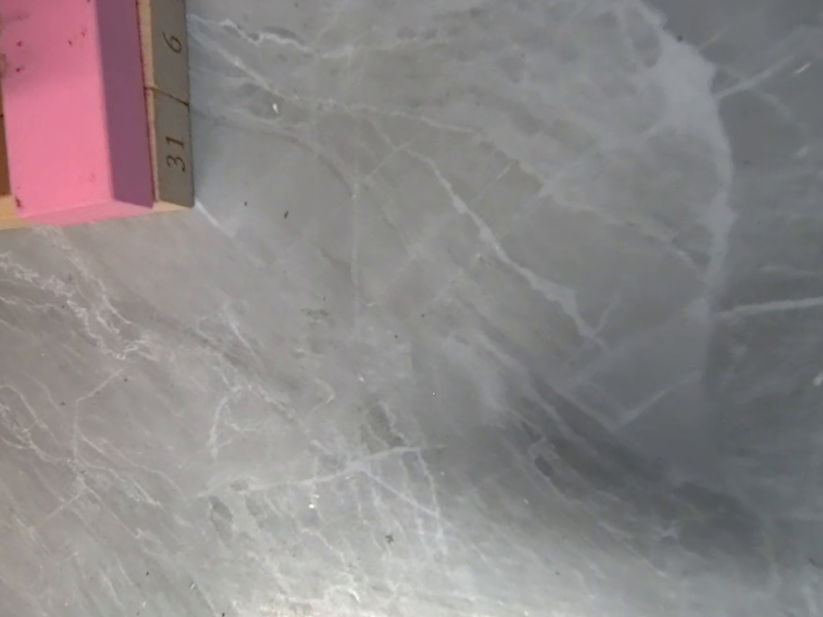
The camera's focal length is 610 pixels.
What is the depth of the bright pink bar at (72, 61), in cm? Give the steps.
Physical size ≈ 3.2 cm
Edge pixels: (0, 68), (140, 56)
Size in the image = √((140 − 0)² + (68 − 56)²) = 141 px
Depth = focal length × physical size ÷ size in the image = 610 × 3.2 ÷ 141 = 13.8 cm
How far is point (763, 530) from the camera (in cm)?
12.0
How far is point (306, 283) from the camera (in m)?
0.15
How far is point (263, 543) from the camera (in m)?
0.16
